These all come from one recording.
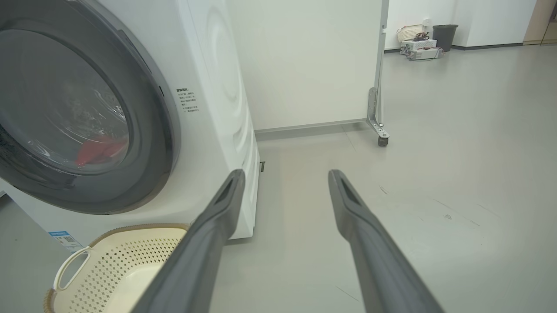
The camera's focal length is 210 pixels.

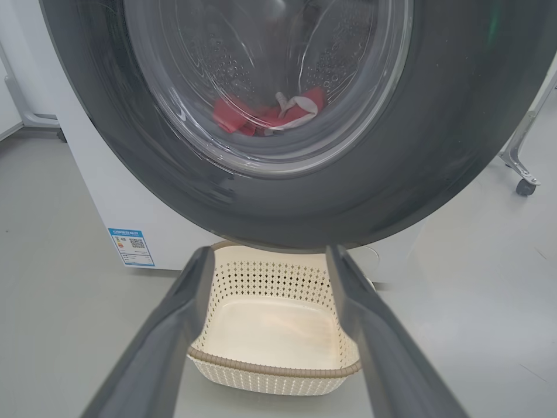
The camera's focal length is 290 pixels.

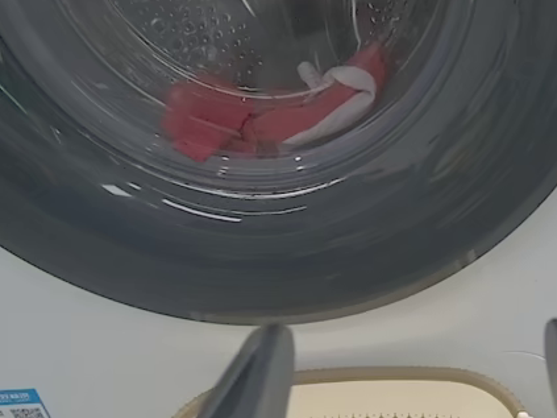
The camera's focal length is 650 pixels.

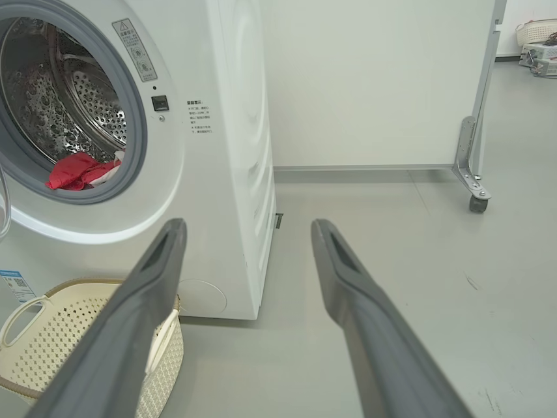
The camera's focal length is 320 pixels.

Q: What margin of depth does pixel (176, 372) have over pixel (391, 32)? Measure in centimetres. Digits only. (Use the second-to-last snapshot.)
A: 9.3
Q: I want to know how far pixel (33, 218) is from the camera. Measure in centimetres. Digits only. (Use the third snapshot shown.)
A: 40.3
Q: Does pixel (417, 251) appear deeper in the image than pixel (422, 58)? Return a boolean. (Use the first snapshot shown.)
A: false
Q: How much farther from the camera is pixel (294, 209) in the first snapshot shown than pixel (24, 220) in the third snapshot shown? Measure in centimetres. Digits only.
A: 25.7
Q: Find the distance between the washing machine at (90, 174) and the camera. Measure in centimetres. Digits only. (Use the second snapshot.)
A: 40.1
